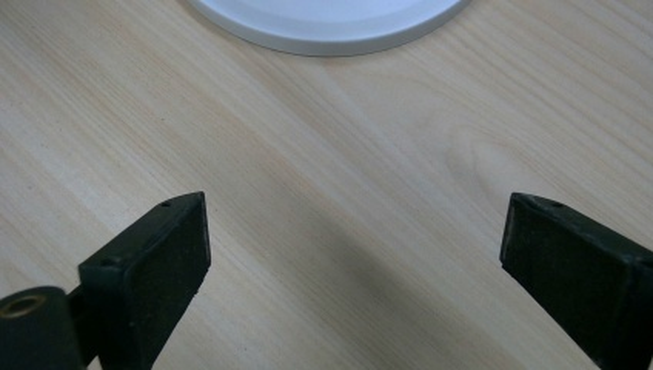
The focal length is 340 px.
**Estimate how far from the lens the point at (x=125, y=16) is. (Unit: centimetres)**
About 17.9 centimetres.

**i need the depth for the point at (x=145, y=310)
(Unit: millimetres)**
The camera is 63 millimetres from the point at (x=145, y=310).

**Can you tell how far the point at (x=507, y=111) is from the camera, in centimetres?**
It's roughly 17.0 centimetres from the lens.

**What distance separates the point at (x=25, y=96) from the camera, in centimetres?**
The camera is 16.9 centimetres from the point at (x=25, y=96).

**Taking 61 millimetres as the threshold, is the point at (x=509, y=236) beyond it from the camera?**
Yep.

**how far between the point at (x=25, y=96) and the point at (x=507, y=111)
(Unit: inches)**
It comes to 9.6 inches.

